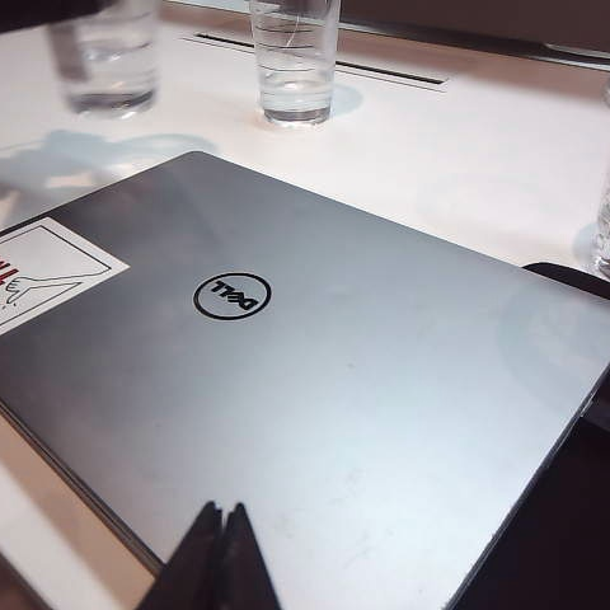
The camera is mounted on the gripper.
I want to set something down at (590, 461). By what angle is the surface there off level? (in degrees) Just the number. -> 0
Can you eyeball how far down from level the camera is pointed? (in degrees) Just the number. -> 39
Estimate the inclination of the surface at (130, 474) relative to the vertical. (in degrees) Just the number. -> 89
